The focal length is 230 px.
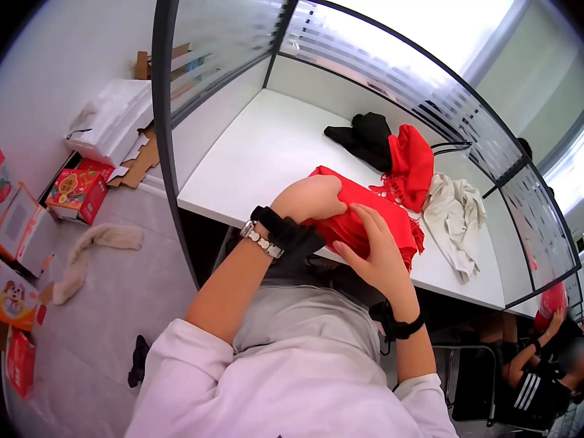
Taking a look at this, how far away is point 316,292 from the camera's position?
1.361ft

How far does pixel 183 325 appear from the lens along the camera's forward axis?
237 millimetres

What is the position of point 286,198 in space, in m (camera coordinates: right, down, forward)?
(-0.006, -0.025, 0.277)

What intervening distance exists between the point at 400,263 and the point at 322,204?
0.158 meters

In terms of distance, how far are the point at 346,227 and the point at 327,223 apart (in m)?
0.036

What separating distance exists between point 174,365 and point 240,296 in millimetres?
125

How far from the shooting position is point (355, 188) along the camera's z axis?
0.455 m

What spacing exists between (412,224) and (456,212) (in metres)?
0.273

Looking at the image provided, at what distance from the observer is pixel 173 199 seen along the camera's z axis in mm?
341

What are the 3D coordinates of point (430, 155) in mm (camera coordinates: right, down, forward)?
(383, -185, 522)

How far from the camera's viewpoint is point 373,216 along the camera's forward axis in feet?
1.119

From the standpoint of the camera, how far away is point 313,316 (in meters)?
0.360

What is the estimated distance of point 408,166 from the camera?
1.738 feet

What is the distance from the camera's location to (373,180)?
54.1 cm

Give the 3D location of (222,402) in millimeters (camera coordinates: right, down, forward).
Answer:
(-68, 170, 151)

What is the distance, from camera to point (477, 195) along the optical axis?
58.1cm
